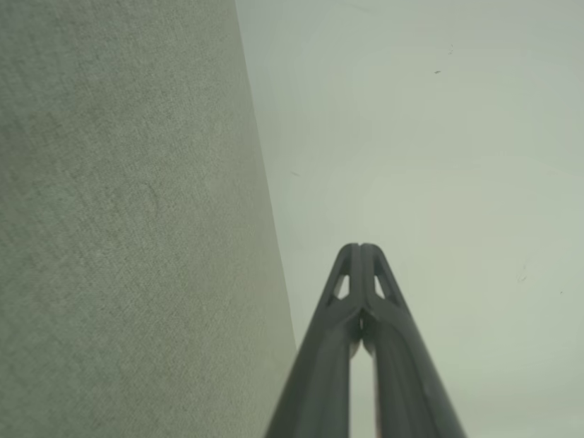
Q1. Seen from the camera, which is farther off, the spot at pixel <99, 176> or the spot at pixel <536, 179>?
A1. spot at pixel <536, 179>

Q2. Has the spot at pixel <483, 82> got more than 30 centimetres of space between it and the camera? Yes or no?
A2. yes

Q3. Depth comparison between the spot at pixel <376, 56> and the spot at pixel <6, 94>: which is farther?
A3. spot at pixel <376, 56>

